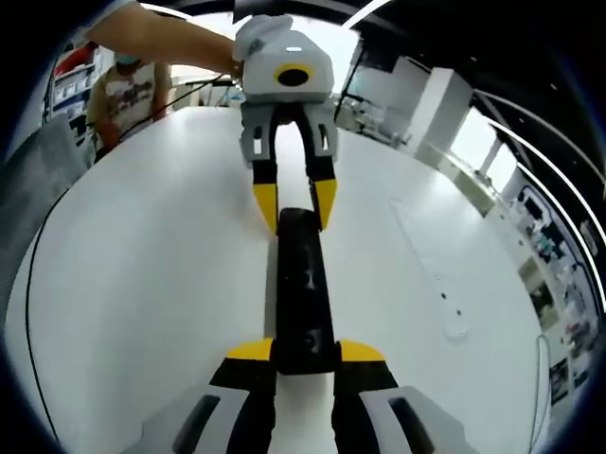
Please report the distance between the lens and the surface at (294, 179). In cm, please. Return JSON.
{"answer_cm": 29.4}
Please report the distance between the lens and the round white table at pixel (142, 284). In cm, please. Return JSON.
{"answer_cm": 12.6}
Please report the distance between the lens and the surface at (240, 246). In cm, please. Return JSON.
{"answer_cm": 18.3}
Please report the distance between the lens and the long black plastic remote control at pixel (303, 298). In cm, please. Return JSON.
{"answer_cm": 13.0}
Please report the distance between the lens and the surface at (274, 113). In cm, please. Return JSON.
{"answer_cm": 15.9}
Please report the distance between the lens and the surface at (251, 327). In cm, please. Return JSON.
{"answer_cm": 13.5}
